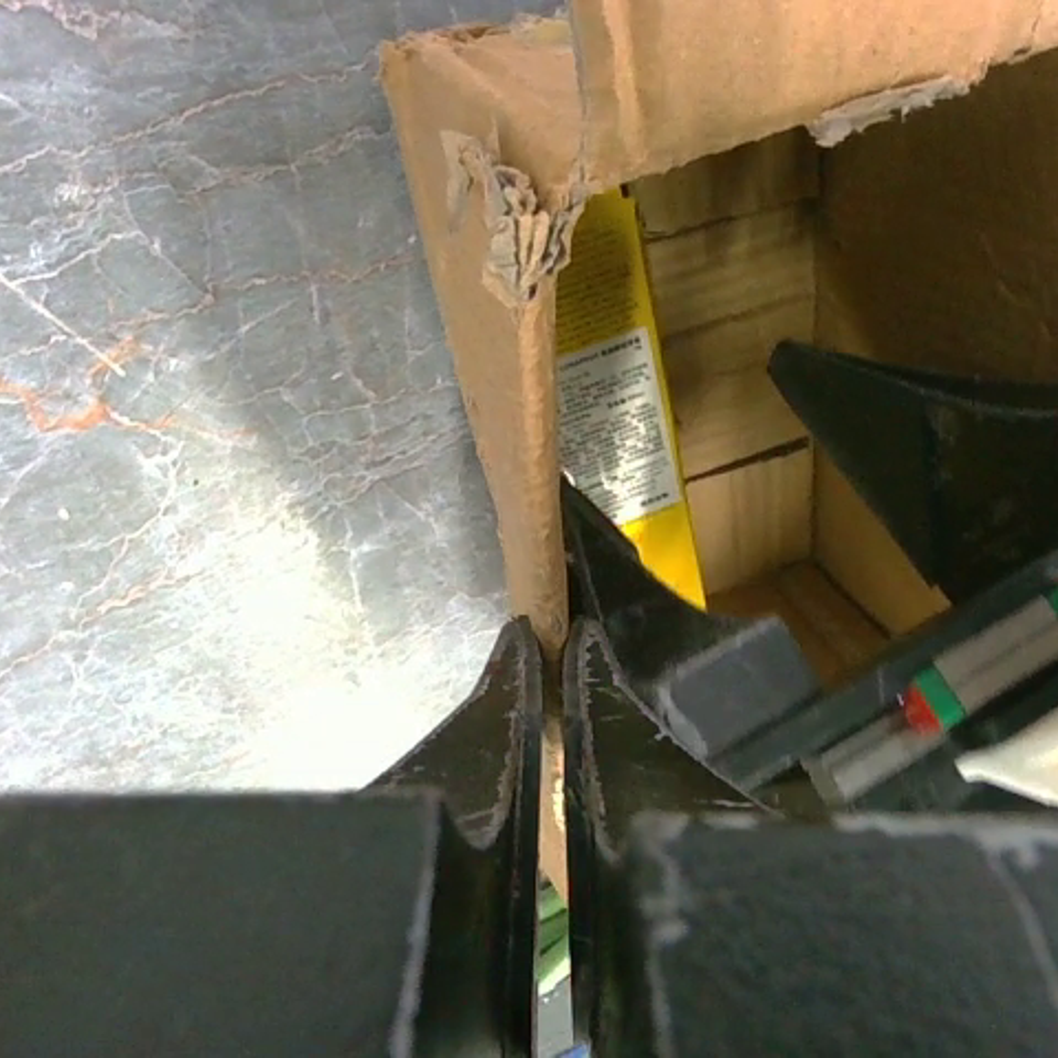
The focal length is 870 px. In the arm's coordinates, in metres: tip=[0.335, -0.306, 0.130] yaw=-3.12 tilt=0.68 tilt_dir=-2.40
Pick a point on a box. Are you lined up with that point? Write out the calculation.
Box: pixel (856, 188)
Going straight down, the gripper lands at: (339, 447)
Error right in the picture ≈ 0.136 m
Error up in the picture ≈ 0.065 m
Picture right, in the arm's axes = (cos(yaw), sin(yaw)) = (cos(-3.12), sin(-3.12)) = (-1.000, -0.022)
Picture up, in the arm's axes = (-sin(yaw), cos(yaw)) = (0.022, -1.000)
Move = error right · picture right + error up · picture up = 0.136 · (-1.000, -0.022) + 0.065 · (0.022, -1.000) = (-0.135, -0.068) m
Target = tip + move = (0.335, -0.306) + (-0.135, -0.068) = (0.200, -0.374) m
Length of the move = √((-0.135)² + (-0.068)²) = 0.151 m
Lined up (within 0.02 m)? 0.151 ≥ 0.02, so no
